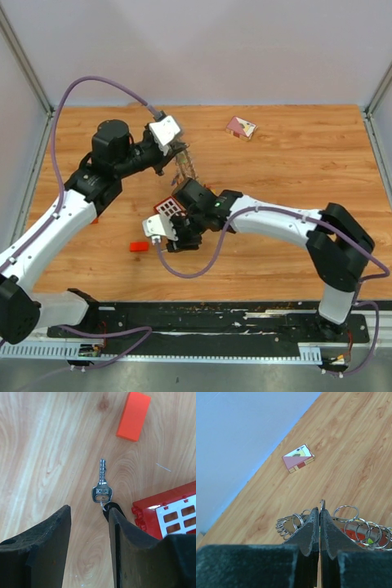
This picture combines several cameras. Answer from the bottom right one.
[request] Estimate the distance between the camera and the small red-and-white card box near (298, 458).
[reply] I'd say 0.565 meters.
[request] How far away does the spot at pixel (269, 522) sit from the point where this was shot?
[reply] 0.519 meters.
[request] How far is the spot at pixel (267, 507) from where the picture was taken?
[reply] Roughly 0.546 meters from the viewpoint.
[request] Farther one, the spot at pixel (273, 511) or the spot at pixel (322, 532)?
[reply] The spot at pixel (273, 511) is the farther one.
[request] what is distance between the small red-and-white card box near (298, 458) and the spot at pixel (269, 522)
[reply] They're about 0.213 meters apart.
